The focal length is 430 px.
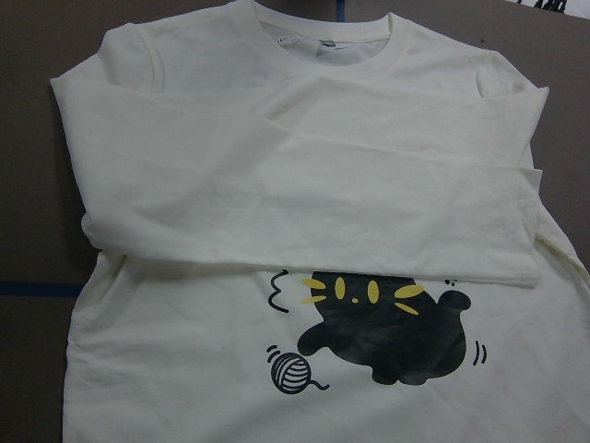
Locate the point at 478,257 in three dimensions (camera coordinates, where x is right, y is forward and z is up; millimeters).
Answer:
(177, 413, -33)

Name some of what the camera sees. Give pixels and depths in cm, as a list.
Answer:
- chest [276,184]: 39.1 cm

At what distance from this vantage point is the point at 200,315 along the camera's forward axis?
1.096ft

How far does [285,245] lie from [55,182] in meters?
0.194

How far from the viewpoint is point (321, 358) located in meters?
0.343

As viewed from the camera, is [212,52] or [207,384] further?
[212,52]

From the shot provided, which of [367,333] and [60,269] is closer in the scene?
[60,269]

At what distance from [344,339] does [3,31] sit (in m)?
0.404

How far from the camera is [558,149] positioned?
1.615ft

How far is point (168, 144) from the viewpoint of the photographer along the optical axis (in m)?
0.381

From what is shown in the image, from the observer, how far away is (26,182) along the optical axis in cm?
34.1

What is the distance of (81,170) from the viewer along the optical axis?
35.3 cm

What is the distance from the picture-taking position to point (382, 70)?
0.470 meters

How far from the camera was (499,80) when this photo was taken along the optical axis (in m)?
0.508

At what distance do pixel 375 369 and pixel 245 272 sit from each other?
13.2cm

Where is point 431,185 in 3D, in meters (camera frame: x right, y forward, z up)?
(0.137, 0.431, 0.038)

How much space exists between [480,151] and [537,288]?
15.2 cm

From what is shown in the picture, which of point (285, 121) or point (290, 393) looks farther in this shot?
point (285, 121)
